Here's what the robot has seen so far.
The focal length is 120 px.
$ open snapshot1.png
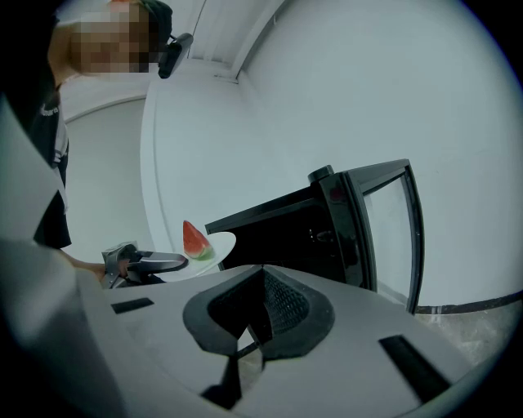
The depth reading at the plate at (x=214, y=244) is 22.0 cm.
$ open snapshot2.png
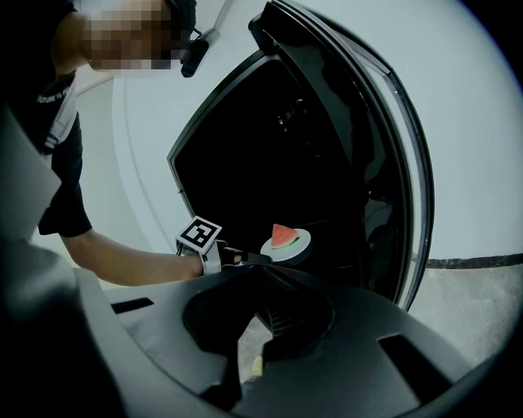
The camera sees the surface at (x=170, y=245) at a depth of 56.9 cm.
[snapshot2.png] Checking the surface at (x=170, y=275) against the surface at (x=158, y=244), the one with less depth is the surface at (x=170, y=275).
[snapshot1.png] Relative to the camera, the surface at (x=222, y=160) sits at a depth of 84.5 cm.
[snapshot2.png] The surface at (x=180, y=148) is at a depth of 25.3 cm.
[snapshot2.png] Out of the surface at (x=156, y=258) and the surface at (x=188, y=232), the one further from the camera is the surface at (x=188, y=232).
